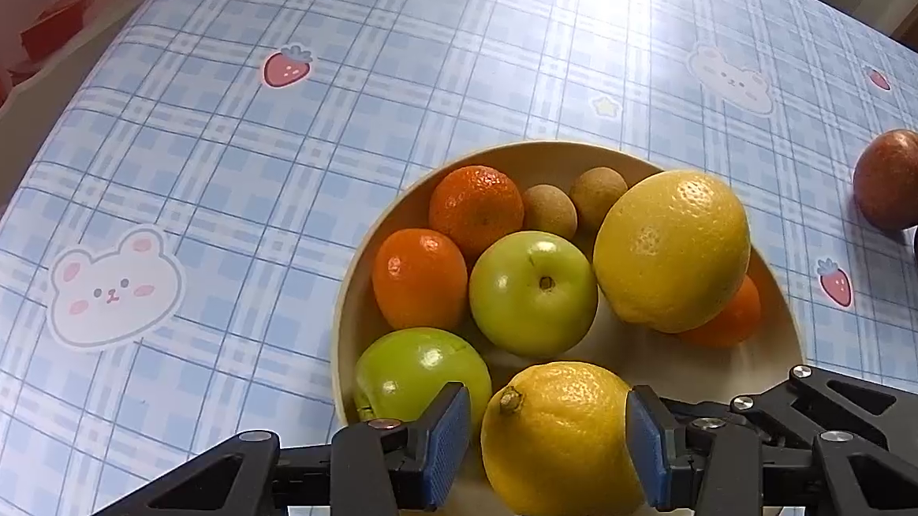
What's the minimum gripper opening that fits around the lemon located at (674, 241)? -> 0.055 meters.
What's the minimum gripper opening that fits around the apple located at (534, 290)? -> 0.046 meters.
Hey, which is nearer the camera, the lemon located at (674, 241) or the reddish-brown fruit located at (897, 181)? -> The lemon.
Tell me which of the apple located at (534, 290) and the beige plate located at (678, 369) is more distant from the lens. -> The beige plate.
